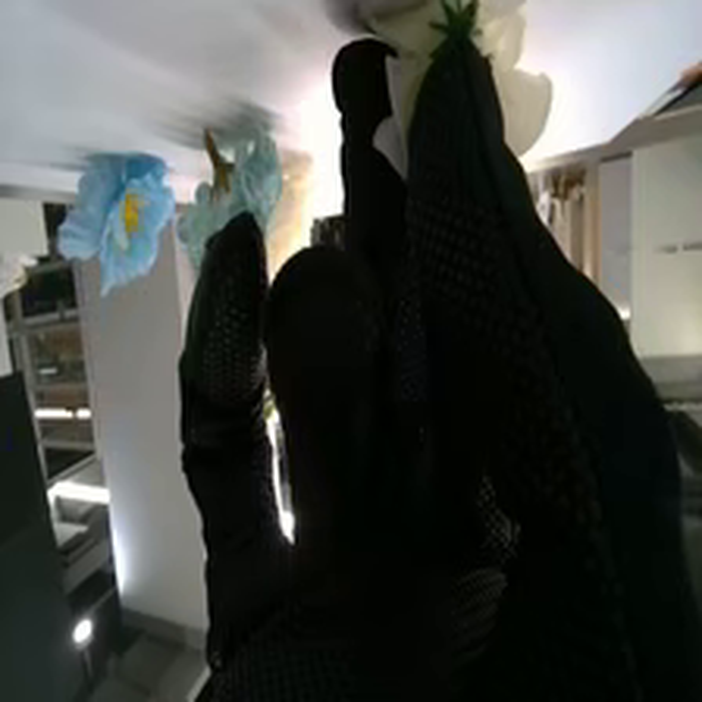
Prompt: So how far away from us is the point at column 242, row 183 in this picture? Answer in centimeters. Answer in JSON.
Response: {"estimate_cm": 14.7}

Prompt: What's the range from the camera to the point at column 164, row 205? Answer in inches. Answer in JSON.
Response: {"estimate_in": 7.4}

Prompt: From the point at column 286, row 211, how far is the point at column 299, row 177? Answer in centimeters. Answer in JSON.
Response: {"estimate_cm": 1.5}

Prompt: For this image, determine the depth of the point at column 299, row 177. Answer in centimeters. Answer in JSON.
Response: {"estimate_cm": 21.4}

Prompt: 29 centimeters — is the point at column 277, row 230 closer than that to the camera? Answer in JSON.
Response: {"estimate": true}

